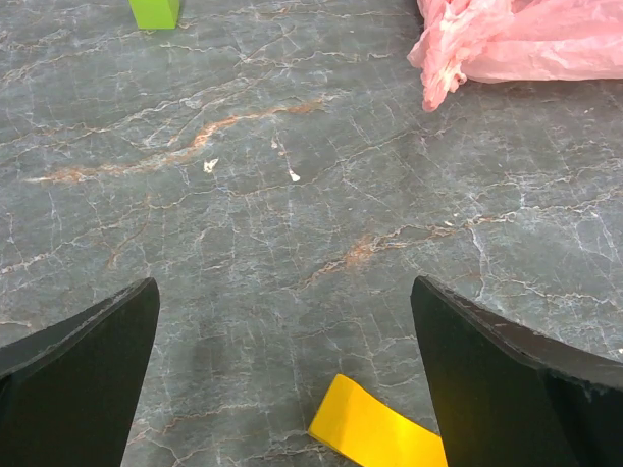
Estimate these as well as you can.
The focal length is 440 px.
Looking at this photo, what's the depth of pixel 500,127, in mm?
264 millimetres, roughly.
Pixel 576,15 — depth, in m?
The camera is 0.226 metres from pixel 576,15.
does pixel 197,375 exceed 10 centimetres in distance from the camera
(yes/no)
Yes.
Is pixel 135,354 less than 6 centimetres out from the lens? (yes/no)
No.
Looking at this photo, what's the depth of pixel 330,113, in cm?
26.4 centimetres, roughly.
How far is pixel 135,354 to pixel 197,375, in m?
Just about 0.078 metres.
